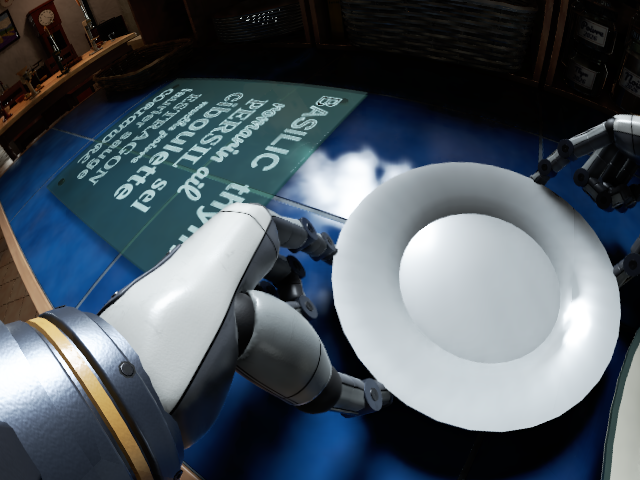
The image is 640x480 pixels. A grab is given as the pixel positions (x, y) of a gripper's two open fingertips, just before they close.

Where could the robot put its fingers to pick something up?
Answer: [[249, 162], [285, 169]]

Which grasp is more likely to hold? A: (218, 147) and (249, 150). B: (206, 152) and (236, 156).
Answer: A

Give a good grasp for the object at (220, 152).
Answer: [[220, 147], [244, 152]]

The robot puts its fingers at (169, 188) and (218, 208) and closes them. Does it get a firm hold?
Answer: Yes

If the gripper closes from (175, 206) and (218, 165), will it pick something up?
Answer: No

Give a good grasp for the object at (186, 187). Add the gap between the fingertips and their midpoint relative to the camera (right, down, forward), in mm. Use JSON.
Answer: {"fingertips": [[165, 192], [226, 181]], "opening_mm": 74, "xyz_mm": [-132, -56, 321]}

